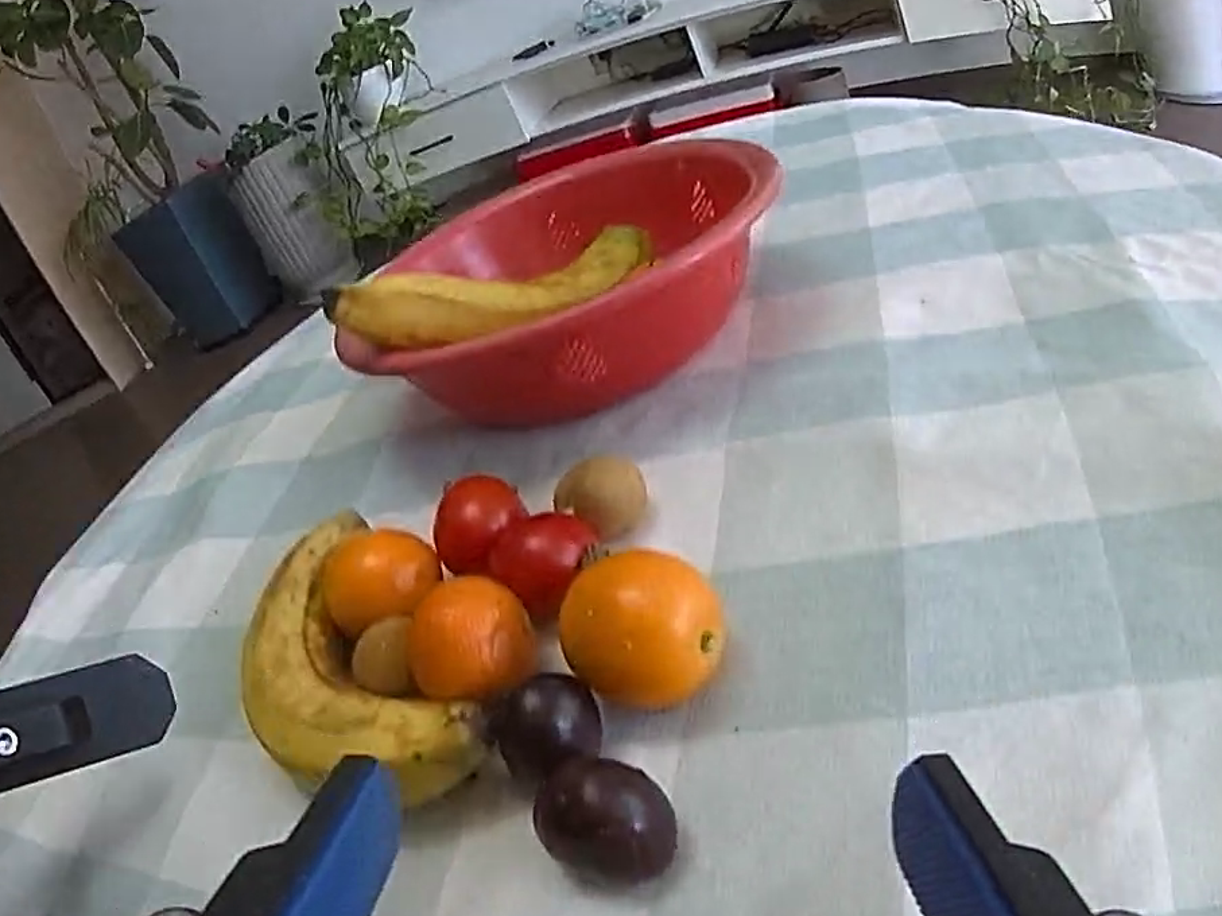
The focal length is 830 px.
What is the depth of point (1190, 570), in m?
0.167
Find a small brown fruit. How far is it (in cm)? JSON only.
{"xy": [604, 488], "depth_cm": 24.0}
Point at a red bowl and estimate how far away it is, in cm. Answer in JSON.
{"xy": [701, 197], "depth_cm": 35.5}
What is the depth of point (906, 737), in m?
0.168
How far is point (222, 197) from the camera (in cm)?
220.7
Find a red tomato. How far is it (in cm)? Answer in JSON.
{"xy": [476, 507], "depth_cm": 24.4}
